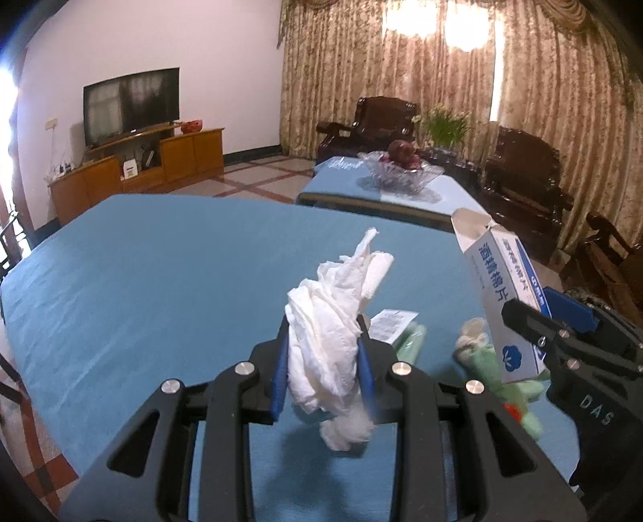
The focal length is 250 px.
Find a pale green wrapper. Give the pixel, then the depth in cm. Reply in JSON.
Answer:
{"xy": [478, 357], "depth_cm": 20.0}

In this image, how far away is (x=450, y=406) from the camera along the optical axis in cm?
6.0

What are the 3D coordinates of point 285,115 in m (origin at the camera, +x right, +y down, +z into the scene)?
(-0.608, -2.352, 3.405)

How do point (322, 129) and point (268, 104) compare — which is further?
point (268, 104)

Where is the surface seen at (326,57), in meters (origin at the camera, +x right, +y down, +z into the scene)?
(0.039, -2.846, 2.535)

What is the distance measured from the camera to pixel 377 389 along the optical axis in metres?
0.070

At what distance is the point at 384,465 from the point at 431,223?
0.573 m

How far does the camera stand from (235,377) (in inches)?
2.74

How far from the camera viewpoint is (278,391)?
72 mm

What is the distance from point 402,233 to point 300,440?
40.6 centimetres

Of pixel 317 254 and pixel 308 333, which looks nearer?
pixel 308 333

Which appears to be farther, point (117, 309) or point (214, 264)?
point (214, 264)

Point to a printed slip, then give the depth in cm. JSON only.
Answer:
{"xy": [392, 323], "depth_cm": 23.4}

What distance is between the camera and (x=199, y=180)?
97.61 inches

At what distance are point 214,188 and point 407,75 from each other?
8.122ft

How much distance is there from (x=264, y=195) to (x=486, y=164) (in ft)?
6.278

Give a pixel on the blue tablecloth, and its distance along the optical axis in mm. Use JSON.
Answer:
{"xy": [161, 261], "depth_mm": 347}

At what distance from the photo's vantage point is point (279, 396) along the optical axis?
72mm

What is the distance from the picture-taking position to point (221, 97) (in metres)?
2.503

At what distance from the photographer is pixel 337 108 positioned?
285.5cm

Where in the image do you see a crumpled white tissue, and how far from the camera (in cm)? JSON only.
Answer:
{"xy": [336, 321], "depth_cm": 10.2}
